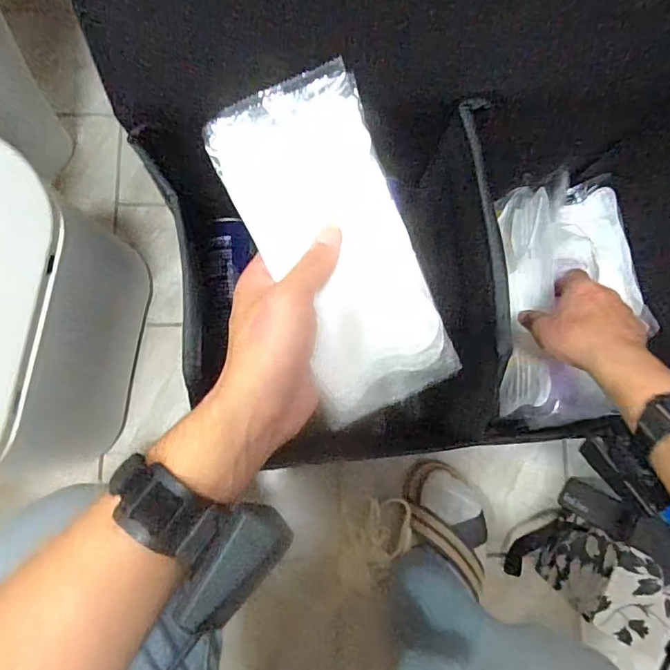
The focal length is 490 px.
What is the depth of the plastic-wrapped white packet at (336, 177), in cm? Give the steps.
Endpoints: (268, 87), (405, 399)
True size ≈ 22.0 cm
Apparent size = √((405 - 268)² + (399 - 87)²) = 341 px
Distance from the camera = focal length × true size / apparent size = 490 × 22.0 / 341 = 31.6 cm
